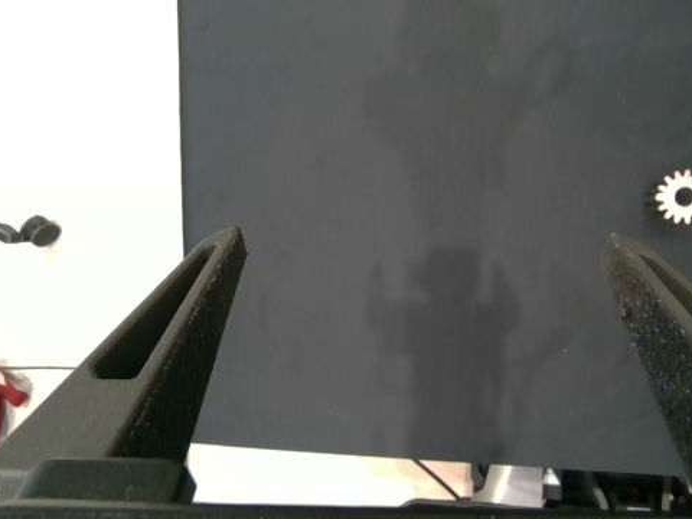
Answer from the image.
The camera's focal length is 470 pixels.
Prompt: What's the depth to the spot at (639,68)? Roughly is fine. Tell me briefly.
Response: 36 centimetres from the camera.

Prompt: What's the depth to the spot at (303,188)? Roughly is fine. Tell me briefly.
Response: 44 centimetres from the camera.

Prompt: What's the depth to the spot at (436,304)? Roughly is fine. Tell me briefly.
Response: 42 centimetres from the camera.

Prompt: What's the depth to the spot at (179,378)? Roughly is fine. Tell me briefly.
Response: 9 centimetres from the camera.

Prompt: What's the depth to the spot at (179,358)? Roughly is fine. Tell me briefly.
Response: 9 centimetres from the camera.

